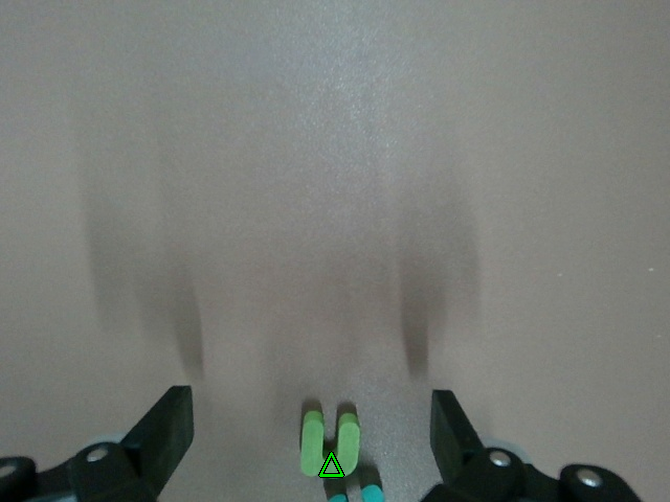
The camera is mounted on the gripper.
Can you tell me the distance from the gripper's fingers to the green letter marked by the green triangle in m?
0.024 m.
